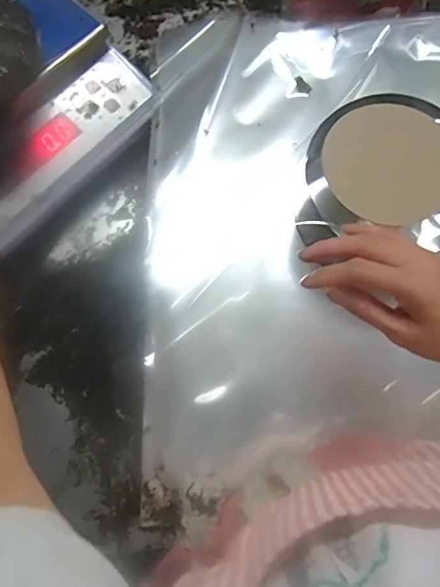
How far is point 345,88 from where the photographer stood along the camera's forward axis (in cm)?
65.2

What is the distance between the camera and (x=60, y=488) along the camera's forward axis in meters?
0.55

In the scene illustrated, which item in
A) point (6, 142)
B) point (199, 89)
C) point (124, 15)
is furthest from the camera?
point (124, 15)

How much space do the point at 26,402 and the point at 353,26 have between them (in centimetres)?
63.4

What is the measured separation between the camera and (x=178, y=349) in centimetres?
55.8

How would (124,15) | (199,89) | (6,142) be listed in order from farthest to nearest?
(124,15)
(199,89)
(6,142)

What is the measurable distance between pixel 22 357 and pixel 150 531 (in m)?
0.23

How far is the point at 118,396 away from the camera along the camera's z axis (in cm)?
55.4

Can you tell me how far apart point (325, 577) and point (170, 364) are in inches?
12.57

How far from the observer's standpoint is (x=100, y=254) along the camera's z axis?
1.976 feet

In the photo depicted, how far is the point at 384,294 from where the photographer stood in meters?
0.35

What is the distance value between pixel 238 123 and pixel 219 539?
470 mm

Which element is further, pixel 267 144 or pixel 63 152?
pixel 267 144

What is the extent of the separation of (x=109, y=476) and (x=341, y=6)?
2.138 feet

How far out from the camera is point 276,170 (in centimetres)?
62.6

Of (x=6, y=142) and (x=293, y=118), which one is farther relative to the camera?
(x=293, y=118)

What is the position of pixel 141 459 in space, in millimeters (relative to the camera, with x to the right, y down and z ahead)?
(-81, 167, 544)

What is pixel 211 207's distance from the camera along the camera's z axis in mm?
610

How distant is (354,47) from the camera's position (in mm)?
656

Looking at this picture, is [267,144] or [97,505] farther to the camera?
[267,144]

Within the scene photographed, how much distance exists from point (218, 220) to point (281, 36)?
27.2 cm

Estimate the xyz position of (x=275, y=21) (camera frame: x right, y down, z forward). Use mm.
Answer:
(79, -390, 667)

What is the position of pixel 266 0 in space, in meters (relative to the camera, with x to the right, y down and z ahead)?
(0.070, -0.436, 0.690)
